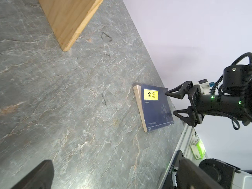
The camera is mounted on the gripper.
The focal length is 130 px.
[request] My fingers vs the book at (155,108): how far apart, left to right? Round it.
[reply] Right 0.15 meters.
[request] Tell me how far into the scene the book at (155,108) sits, measured from the camera. Round it.
[reply] Roughly 0.44 meters.
